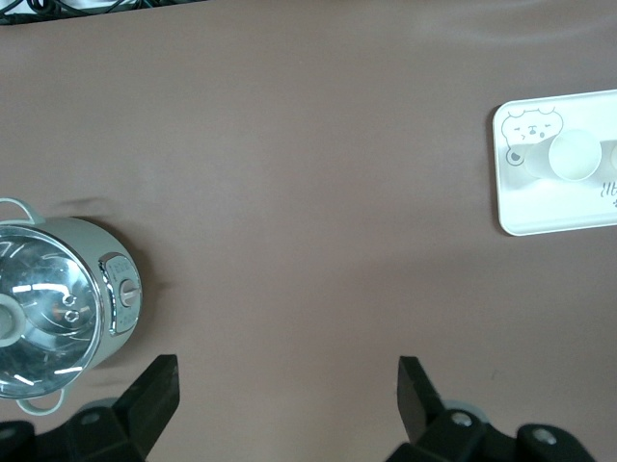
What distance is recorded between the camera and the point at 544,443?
0.092 m

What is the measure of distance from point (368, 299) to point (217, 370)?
0.953ft

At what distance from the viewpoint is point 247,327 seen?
64.3cm

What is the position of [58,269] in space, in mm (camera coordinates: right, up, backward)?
(-355, -48, -519)

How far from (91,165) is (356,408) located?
0.615 m

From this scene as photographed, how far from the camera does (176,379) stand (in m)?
0.155

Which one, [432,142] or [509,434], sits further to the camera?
[509,434]

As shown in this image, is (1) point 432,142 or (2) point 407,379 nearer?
(2) point 407,379

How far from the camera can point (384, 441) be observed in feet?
2.172

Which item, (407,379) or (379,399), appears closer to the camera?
(407,379)

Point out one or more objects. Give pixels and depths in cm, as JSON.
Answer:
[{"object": "cup", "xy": [575, 156], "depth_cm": 53.8}, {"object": "tray", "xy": [549, 216], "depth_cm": 62.5}]

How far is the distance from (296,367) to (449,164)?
0.434m

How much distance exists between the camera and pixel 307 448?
26.10 inches

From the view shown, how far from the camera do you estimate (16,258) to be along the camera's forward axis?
20.63 inches

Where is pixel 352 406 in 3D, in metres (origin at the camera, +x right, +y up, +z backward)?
(0.072, -0.303, -0.656)

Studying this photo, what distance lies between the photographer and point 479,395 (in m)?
0.655

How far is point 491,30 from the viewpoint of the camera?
0.601 m

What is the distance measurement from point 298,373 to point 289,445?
134mm
